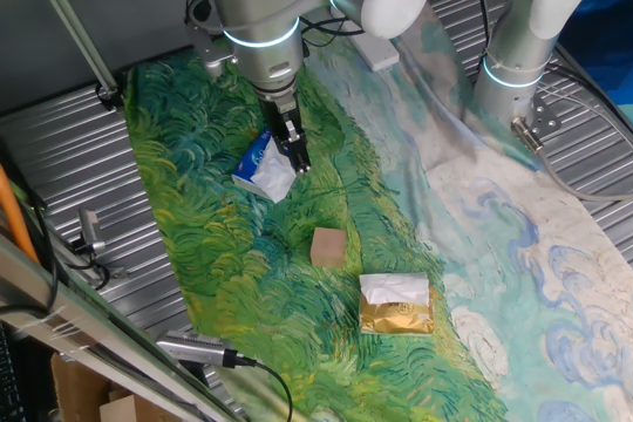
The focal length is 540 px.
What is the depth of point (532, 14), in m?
0.914
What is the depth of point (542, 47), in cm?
99.2
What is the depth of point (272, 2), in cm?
63.2
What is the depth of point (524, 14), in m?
0.932
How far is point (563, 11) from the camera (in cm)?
91.9
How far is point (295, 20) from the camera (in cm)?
69.9
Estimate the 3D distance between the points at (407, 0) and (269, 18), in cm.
16.6
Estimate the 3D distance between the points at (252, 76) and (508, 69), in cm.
53.5
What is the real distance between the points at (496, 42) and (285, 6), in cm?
51.2
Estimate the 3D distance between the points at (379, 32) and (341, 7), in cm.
5.6
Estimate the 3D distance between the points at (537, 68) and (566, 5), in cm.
15.2
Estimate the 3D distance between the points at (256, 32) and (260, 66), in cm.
6.1
